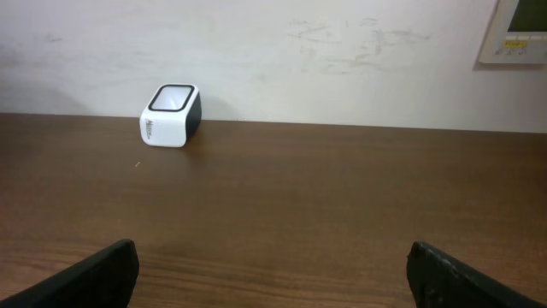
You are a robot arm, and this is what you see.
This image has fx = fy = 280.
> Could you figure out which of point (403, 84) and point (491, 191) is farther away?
Point (403, 84)
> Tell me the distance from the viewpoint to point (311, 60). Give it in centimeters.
56.2 cm
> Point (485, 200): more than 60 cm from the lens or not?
No
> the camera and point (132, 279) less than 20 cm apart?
Yes
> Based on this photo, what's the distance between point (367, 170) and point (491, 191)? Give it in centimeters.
17.8 cm
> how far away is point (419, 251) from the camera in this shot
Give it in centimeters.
8.8 cm
